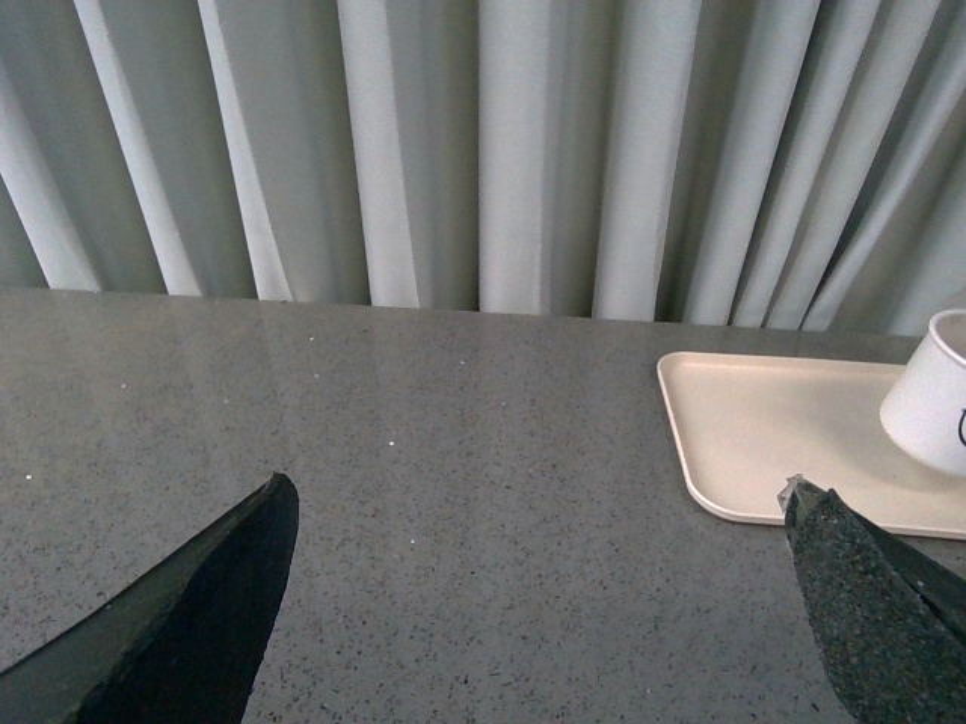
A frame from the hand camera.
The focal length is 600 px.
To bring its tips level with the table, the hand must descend 9 inches.
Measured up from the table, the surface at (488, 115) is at 9 inches.
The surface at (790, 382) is 0 inches above the table.
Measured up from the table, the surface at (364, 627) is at 0 inches.
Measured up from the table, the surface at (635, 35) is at 11 inches.
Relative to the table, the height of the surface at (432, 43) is 11 inches.
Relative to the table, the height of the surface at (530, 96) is 9 inches.
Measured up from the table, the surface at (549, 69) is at 10 inches.
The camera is 12 inches above the table.
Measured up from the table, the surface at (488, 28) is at 12 inches.
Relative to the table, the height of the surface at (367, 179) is 6 inches.
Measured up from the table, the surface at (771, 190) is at 6 inches.
